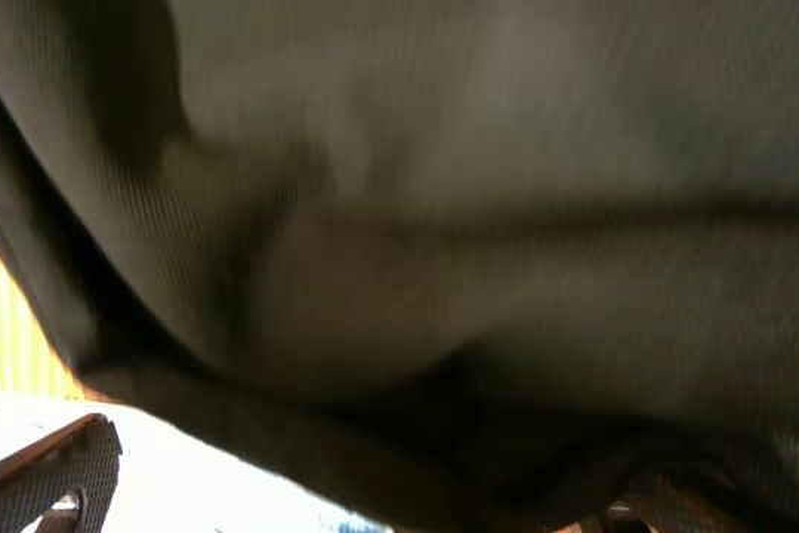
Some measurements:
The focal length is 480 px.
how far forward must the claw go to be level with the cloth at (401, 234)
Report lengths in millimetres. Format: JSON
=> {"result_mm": 22}
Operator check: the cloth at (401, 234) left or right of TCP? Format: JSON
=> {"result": "right"}
